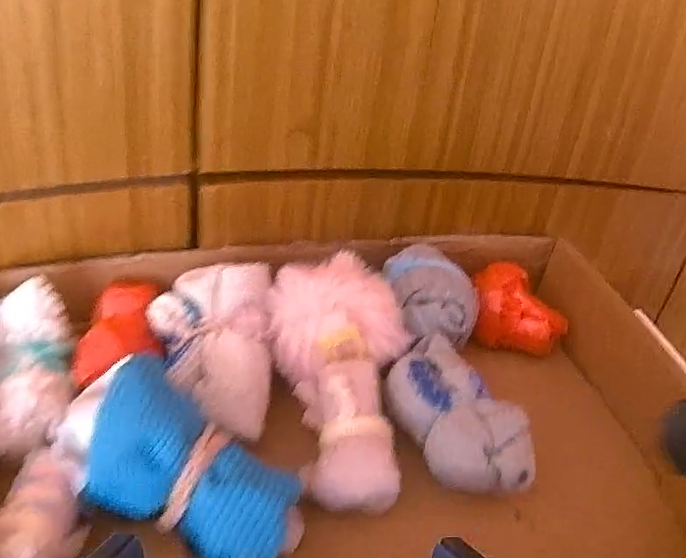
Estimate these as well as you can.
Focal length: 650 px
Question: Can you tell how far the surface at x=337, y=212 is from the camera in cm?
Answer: 31.5

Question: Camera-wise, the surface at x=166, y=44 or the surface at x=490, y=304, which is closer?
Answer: surface at x=166, y=44

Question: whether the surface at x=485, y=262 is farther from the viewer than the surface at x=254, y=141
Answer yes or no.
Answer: yes

